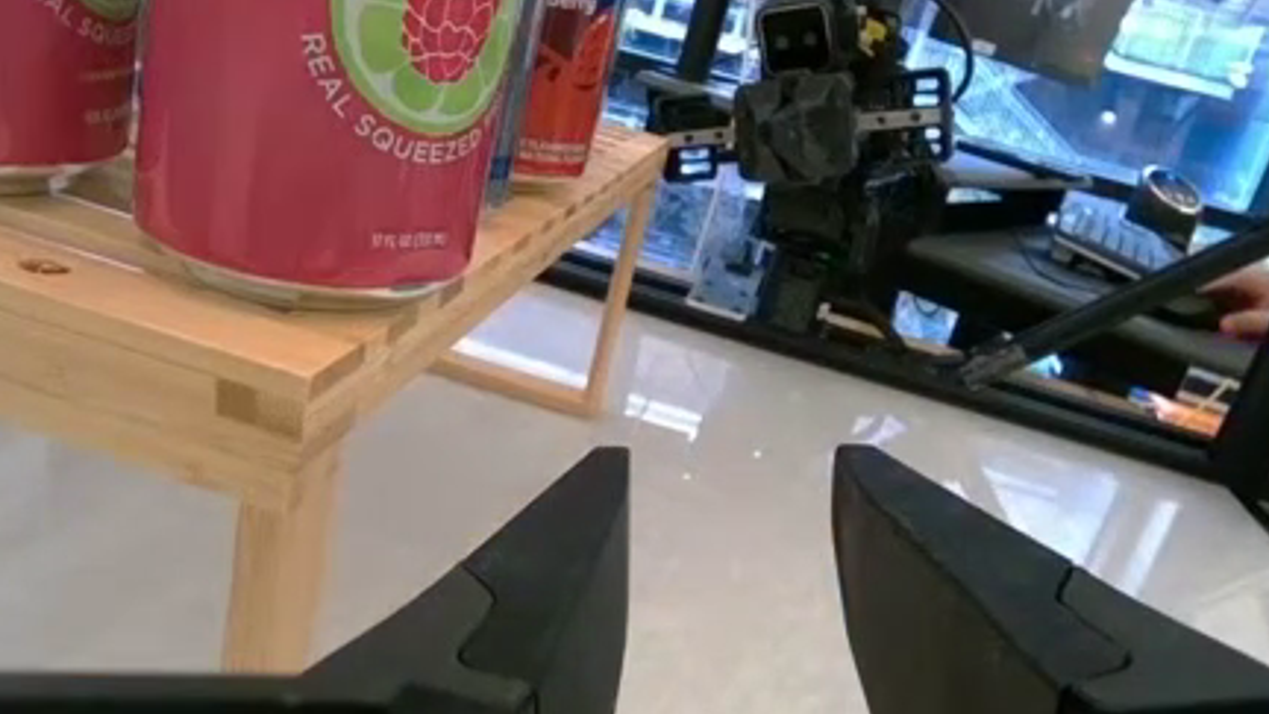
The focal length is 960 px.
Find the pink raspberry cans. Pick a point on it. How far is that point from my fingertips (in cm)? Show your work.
Where the fingertips would meet: at (728, 485), depth ≈ 11.0 cm
Pink raspberry cans: at (365, 30), depth ≈ 15.2 cm
Ahead = object depth - fingertip depth = 15.2 - 11.0 = 4.2 cm
Right of the fingertips ≈ -5.4 cm
Down from the fingertips ≈ -6.5 cm
Straight-line distance = √(ahead² + right² + down²) = √(4.2² + (-5.4)² + (-6.5)²) = 9.4 cm
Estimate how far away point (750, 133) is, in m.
0.580
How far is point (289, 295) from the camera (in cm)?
17.0
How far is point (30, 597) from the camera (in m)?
0.321
